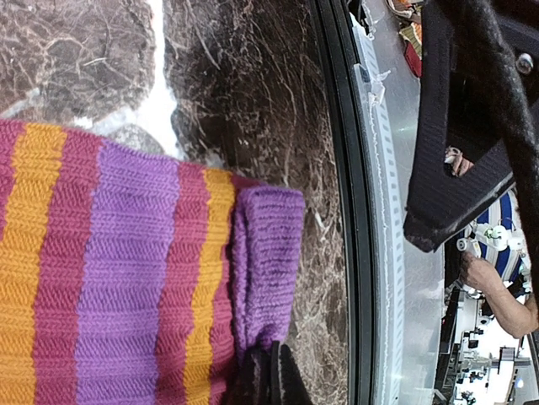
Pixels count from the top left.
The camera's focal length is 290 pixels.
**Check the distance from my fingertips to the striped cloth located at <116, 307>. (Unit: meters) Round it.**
0.06 m

